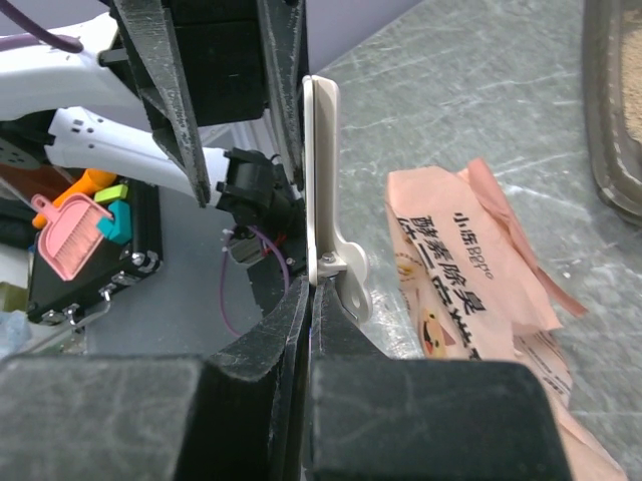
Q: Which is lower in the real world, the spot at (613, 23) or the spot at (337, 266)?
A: the spot at (613, 23)
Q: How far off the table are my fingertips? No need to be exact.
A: 36 cm
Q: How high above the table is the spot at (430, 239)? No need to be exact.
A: 17 cm
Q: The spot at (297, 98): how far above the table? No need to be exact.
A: 38 cm
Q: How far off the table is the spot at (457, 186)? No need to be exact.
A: 14 cm
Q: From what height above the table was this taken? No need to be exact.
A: 48 cm
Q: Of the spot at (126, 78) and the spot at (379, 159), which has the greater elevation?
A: the spot at (126, 78)
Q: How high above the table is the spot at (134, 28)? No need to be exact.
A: 42 cm
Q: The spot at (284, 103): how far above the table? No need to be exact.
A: 38 cm
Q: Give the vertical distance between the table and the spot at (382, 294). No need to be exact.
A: 0 cm
